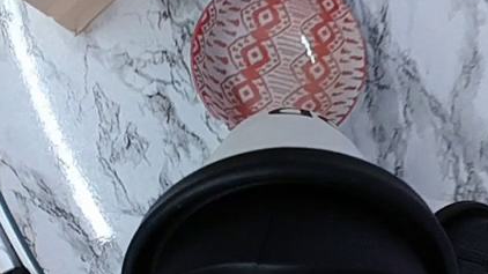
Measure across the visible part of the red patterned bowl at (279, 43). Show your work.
Physical size ≈ 11.6 cm
Edges: (193, 51), (364, 46)
Apparent size = √((364 - 193)² + (51 - 46)²) = 171 px
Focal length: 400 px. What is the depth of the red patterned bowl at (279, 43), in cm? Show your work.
Depth = focal length · physical size / apparent size = 400 · 11.6 / 171 = 27.1 cm
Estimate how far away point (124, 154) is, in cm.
29.2
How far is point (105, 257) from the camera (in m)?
0.29
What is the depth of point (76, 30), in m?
0.28
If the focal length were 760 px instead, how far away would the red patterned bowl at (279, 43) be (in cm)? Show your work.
Depth = focal length · physical size / apparent size = 760 · 11.6 / 171 = 51.6 cm
